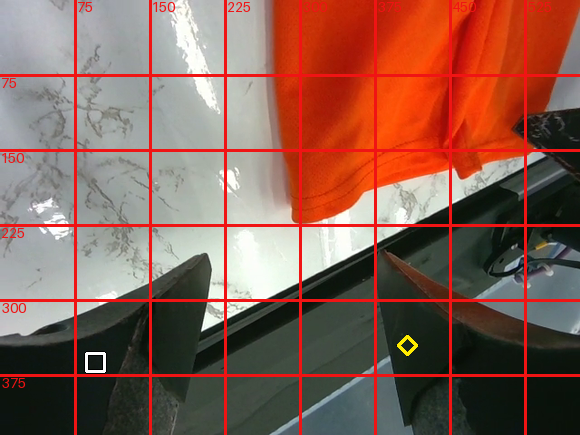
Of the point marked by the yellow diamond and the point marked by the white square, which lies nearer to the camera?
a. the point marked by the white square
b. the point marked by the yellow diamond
a.

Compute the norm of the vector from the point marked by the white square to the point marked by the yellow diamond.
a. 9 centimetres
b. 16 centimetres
a.

